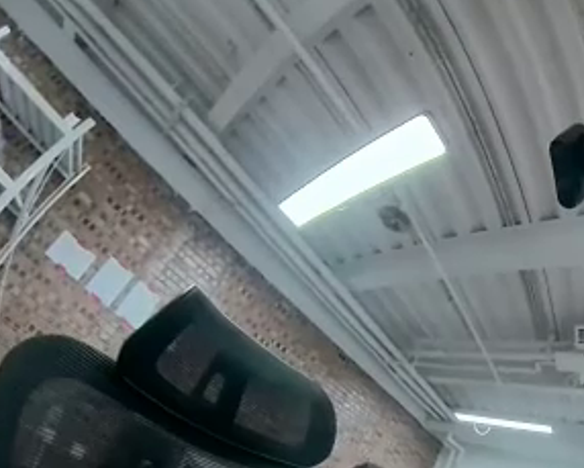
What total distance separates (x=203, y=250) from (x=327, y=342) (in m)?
1.512

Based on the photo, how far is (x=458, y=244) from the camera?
6.817ft

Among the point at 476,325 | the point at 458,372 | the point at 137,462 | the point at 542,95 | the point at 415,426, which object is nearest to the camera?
the point at 137,462

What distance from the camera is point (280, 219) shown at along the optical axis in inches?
105.94

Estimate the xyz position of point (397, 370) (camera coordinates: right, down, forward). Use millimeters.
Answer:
(1135, 1481, 3042)

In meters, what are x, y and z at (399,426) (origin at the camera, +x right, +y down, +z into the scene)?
(1.318, 2.441, 3.278)

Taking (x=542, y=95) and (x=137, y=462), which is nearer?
(x=137, y=462)

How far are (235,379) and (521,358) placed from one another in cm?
279.2

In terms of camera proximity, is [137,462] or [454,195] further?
[454,195]

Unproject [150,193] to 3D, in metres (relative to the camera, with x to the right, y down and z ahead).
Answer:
(-1.123, -0.361, 2.610)

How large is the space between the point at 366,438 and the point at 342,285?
1925 millimetres

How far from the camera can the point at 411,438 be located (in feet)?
10.886

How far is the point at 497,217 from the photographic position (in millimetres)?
1855

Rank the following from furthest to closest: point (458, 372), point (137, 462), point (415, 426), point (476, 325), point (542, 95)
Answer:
point (415, 426) → point (458, 372) → point (476, 325) → point (542, 95) → point (137, 462)

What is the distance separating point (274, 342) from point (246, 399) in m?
2.490

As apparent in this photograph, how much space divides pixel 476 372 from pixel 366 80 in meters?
3.011

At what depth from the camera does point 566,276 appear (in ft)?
5.545

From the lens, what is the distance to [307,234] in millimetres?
3194

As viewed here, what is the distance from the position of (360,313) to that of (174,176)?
6.637ft

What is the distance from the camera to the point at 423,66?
5.407 ft

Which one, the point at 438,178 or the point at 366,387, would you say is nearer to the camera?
the point at 438,178

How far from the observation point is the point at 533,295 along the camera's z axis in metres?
1.949

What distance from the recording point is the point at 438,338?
294.0 centimetres
